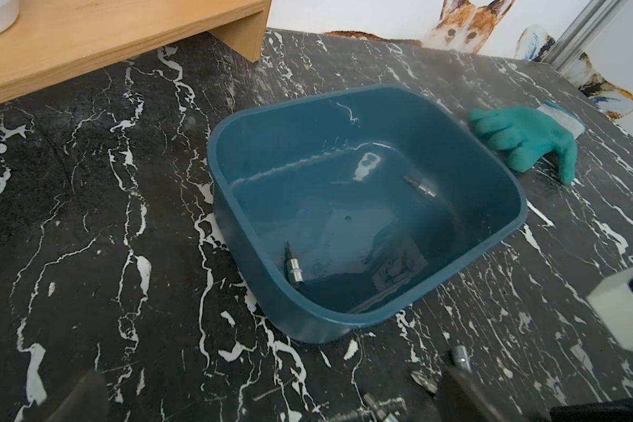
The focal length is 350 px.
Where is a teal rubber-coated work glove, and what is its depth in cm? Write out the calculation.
Position in the image: (526, 133)
Edges: (469, 119), (577, 149)
Size in the image = sqrt((577 - 469)**2 + (149 - 119)**2) = 112 px
Physical size ~ 13.6 cm
Depth = focal length * physical size / size in the image = 350 * 13.6 / 112 = 42.5 cm
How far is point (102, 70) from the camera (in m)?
0.353
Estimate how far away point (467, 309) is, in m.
0.284
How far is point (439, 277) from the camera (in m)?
0.212
